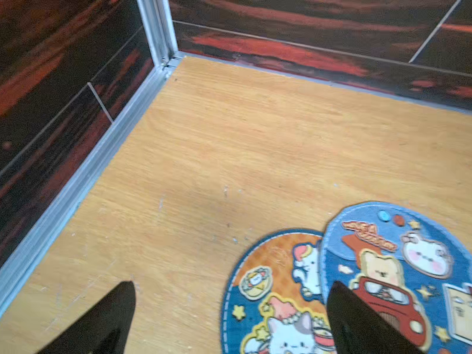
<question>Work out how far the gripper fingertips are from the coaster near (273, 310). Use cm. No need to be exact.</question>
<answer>14</answer>
